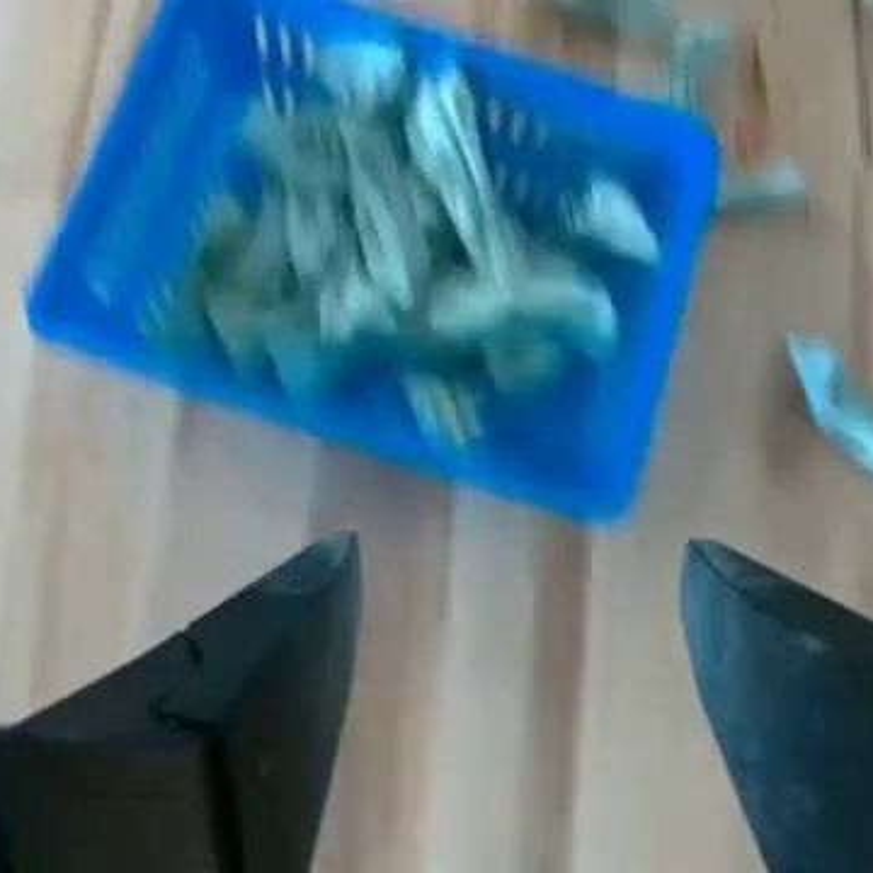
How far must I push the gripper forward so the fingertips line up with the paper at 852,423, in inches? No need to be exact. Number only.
6
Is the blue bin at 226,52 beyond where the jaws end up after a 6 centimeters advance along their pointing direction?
yes
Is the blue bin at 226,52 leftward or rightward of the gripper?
left
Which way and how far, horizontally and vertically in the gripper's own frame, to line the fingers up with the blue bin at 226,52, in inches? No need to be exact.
left by 3; up by 3
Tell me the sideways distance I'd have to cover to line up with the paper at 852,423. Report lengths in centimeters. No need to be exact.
right by 11
